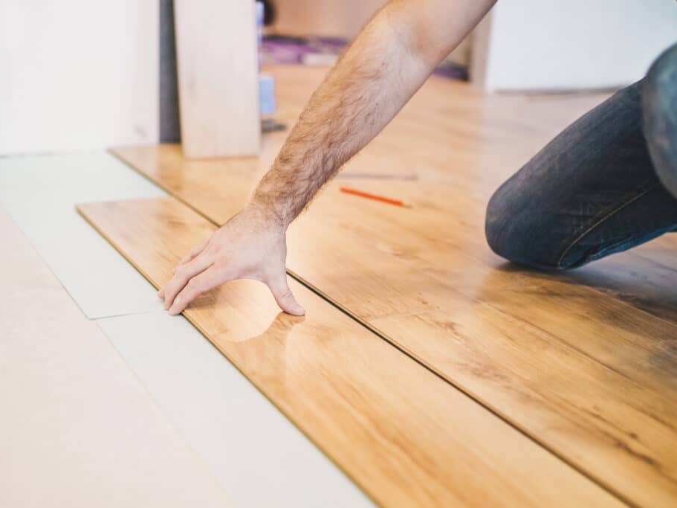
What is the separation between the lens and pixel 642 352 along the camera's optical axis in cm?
119

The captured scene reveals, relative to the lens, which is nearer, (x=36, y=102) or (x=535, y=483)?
(x=535, y=483)

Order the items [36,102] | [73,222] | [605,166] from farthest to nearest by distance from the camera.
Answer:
[36,102], [73,222], [605,166]

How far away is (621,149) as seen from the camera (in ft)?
4.49

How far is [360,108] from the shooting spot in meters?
1.20

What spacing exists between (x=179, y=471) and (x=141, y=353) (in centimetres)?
31

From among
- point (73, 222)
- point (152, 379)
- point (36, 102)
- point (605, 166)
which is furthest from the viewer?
point (36, 102)

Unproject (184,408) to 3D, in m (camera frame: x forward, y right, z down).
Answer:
(0.99, -0.19, 0.19)

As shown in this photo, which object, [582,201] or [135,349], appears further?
[582,201]

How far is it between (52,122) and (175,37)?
1.54ft

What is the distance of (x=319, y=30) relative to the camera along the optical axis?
6527 mm

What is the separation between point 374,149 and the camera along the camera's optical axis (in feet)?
8.74

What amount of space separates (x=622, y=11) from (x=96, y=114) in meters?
3.19

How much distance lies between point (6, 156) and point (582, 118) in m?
1.73

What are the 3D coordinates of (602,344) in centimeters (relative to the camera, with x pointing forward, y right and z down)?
(121, 40, 14)

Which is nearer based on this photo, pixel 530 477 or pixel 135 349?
pixel 530 477

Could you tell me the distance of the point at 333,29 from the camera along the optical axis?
631 cm

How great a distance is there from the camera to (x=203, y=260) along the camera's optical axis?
1.22m

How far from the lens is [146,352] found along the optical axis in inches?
44.9

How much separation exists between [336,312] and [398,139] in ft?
5.44

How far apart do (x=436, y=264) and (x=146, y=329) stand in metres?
0.60

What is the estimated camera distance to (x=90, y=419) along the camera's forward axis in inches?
37.7

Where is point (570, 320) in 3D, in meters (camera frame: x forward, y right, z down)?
(1.30, 0.38, 0.11)
